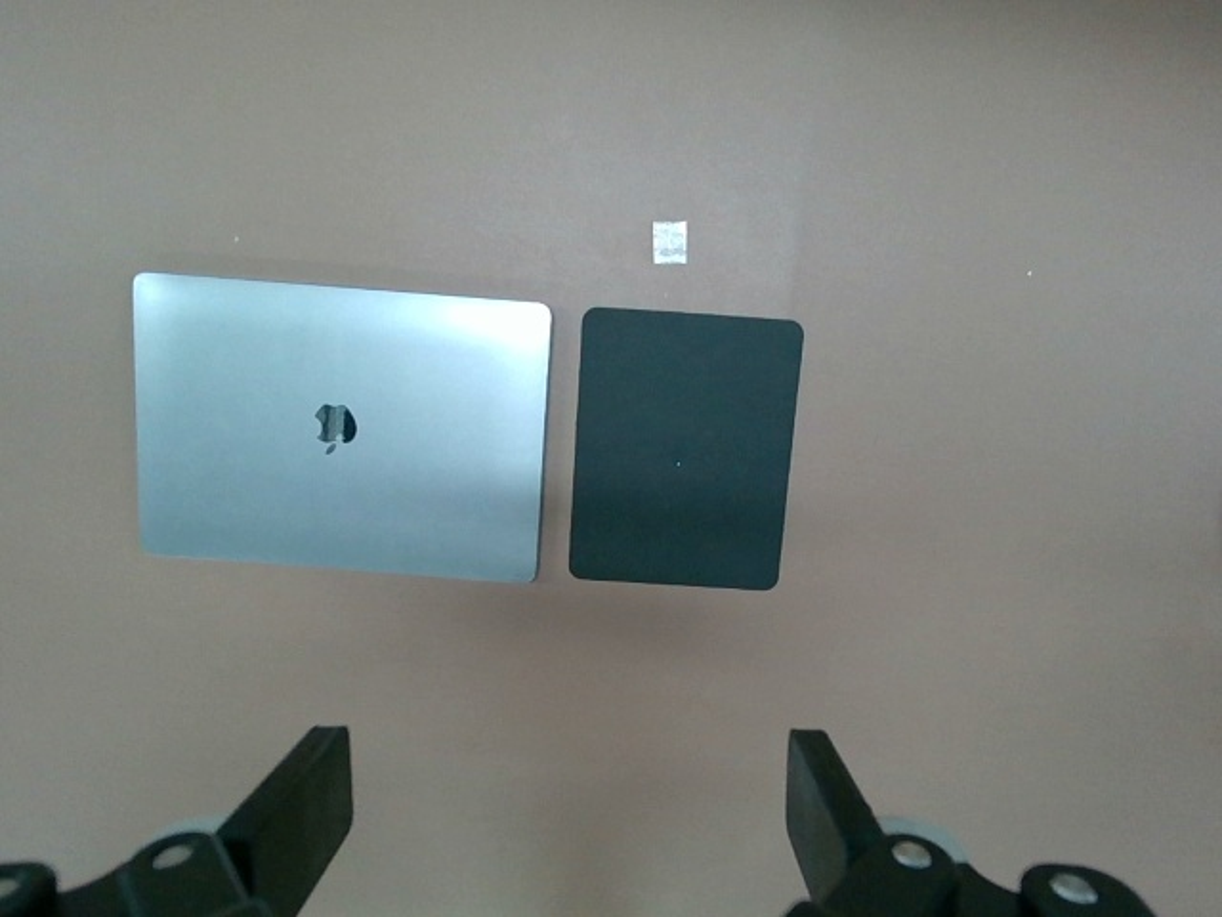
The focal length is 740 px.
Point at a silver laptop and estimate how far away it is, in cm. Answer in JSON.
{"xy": [325, 425], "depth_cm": 54.5}
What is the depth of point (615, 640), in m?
0.585
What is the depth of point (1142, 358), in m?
0.551
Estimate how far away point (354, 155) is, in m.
0.526
